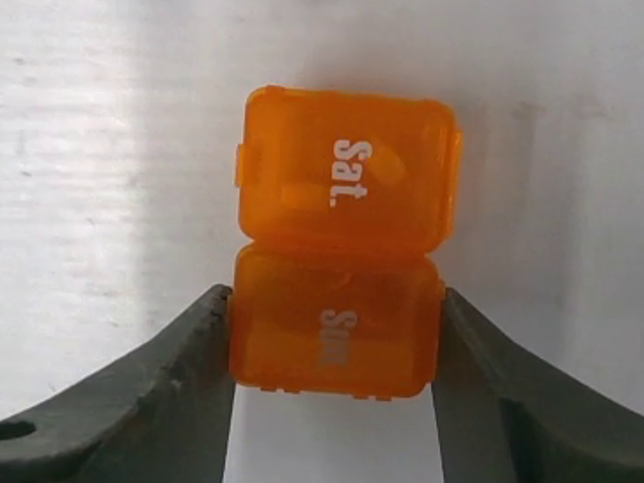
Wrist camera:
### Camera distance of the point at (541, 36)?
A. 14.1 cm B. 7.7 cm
A

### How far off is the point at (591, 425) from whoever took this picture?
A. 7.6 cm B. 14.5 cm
A

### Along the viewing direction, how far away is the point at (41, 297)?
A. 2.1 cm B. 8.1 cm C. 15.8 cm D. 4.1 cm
C

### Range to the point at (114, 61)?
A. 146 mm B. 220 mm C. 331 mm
A

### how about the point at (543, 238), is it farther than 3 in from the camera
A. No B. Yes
B

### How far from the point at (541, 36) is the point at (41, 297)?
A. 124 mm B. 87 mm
A

